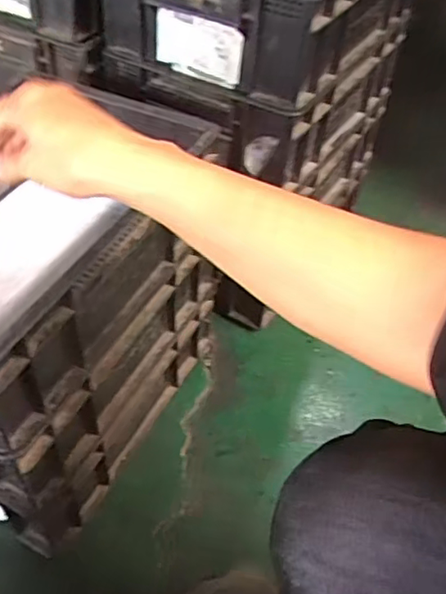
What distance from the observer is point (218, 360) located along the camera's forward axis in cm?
78.9

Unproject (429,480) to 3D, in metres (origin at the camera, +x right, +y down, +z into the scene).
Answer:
(0.099, 0.089, 0.302)

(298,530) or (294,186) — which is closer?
(298,530)

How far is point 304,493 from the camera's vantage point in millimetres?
310

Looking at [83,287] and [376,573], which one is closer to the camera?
[376,573]

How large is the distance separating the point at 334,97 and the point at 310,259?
1.323ft

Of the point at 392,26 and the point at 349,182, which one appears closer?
the point at 392,26

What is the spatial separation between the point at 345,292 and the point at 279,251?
0.137ft

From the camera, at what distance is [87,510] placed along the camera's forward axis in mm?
638

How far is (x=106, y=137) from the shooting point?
1.078 ft

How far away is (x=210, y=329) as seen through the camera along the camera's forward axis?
2.663 feet

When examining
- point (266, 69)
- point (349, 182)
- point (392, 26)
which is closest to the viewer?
point (266, 69)

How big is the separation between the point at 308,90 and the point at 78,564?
1.763 feet

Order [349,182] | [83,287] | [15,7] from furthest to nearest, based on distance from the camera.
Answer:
1. [349,182]
2. [15,7]
3. [83,287]

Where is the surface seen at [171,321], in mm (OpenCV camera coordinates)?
(-57, 27, 653)

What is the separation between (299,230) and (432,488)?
0.144 m

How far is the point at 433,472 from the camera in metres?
0.311

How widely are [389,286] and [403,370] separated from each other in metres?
0.047

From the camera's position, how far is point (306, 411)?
74.9 cm

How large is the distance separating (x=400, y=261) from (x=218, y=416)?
1.496 ft

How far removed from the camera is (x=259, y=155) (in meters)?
0.640

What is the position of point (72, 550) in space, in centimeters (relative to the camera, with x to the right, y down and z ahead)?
(-15.7, 26.1, 62.0)

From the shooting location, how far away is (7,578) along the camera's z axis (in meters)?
0.596
